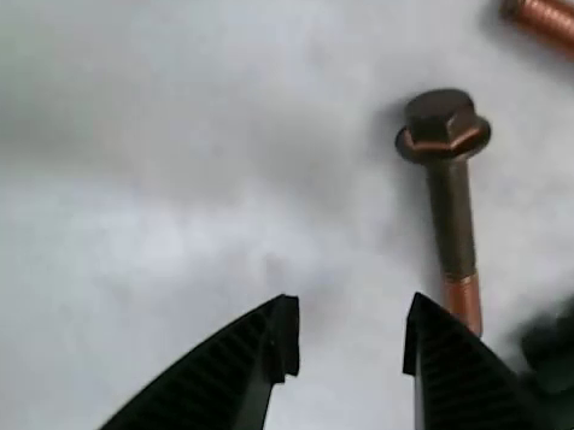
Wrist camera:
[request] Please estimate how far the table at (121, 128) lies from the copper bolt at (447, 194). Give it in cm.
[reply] Roughly 8.2 cm.
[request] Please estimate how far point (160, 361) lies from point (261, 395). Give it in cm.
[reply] Roughly 8.1 cm.
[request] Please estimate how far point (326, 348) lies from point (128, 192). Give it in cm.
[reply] Roughly 7.6 cm.
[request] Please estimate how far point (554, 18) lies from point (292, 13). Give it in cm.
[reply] Roughly 5.5 cm.
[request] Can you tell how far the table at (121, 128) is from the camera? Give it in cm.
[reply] 14.0 cm.
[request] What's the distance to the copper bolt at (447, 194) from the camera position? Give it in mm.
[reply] Somewhere near 127 mm.
